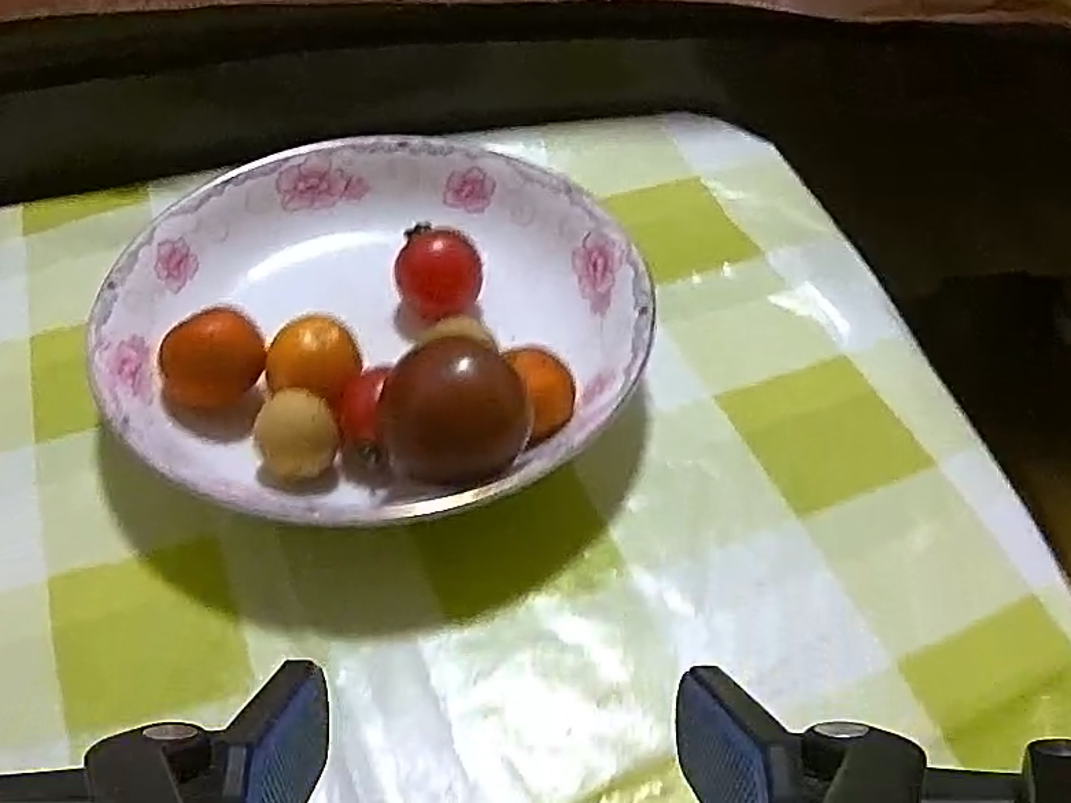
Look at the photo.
Q1. To push the white floral-rimmed ceramic plate at (301, 230) off the nearer of the photo's left and right edges, which side of it do I poke, right or left?
A1. Right

Q2. To keep a napkin apart from the white floral-rimmed ceramic plate at (301, 230), which side of the photo, right or left, should it be placed on?
A2. Right

